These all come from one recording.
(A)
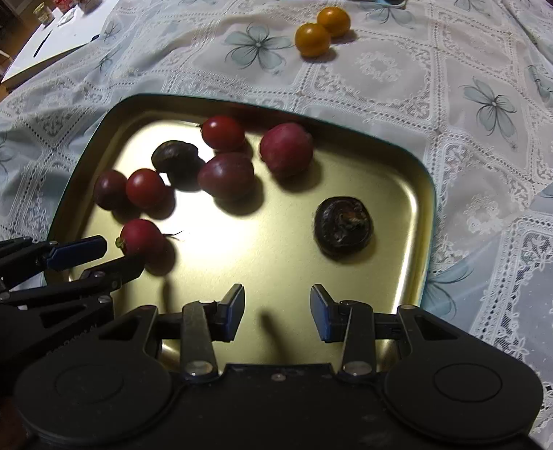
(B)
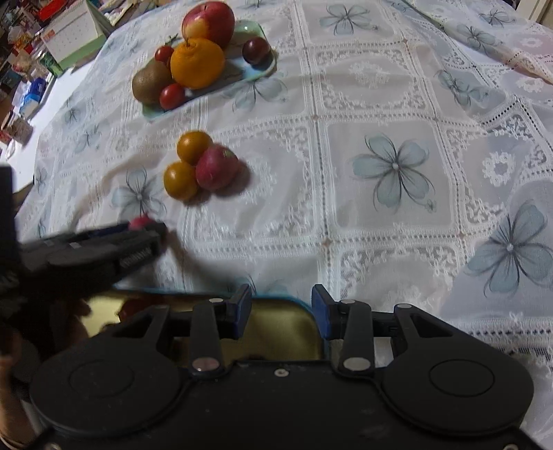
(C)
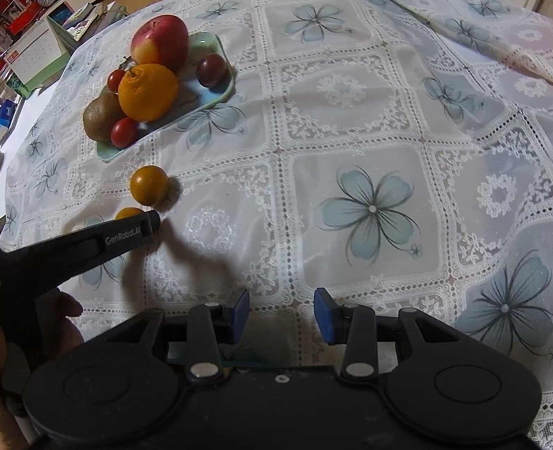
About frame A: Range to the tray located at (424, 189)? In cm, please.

I'd say 19.1 centimetres.

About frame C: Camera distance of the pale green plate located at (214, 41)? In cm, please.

Approximately 27.8 centimetres.

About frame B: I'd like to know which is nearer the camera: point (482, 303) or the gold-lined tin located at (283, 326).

Point (482, 303), by the look of it.

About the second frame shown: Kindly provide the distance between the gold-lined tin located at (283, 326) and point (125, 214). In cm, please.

Approximately 20.7 centimetres.

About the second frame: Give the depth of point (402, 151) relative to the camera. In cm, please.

About 21.6 centimetres.

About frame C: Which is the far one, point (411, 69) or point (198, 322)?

That's point (411, 69).

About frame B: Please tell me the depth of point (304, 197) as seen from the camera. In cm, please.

22.5 centimetres or so.

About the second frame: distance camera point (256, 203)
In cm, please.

23.3 centimetres or so.

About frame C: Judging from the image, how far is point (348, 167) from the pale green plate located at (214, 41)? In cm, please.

approx 24.7 centimetres

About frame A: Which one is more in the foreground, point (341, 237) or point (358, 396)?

It looks like point (358, 396) is nearer.

